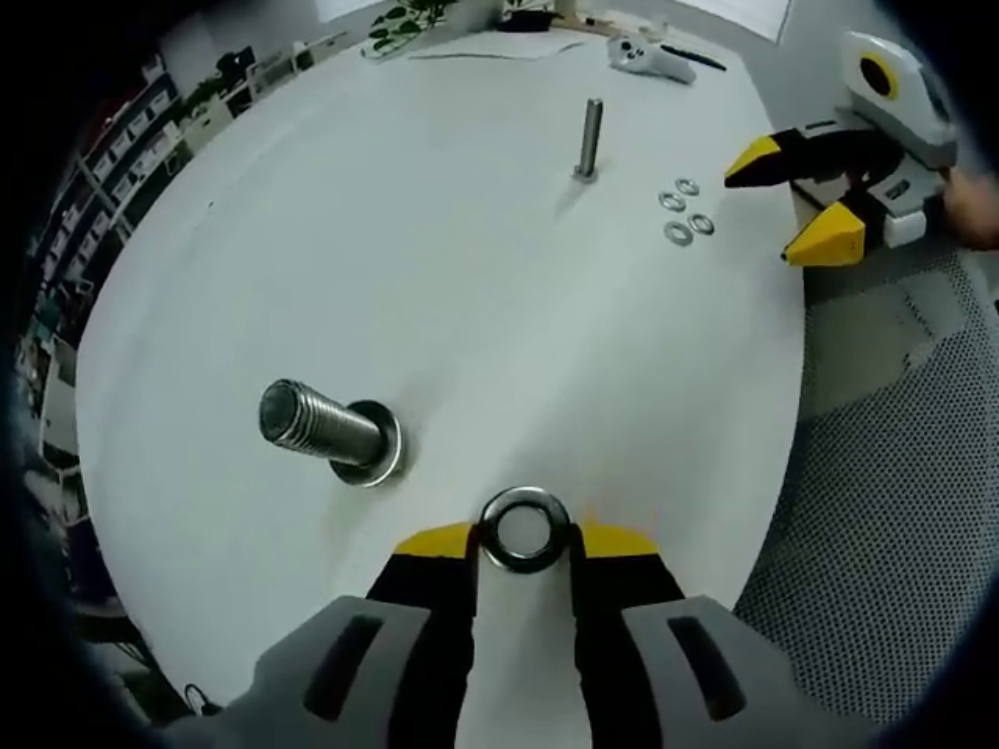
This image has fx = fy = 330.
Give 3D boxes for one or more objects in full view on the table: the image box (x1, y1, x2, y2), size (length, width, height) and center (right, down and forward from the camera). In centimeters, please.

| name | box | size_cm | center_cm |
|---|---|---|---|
| thin metal bolt | [259, 379, 386, 467] | [2.0, 1.8, 6.8] | [-5.6, 2.2, 10.7] |

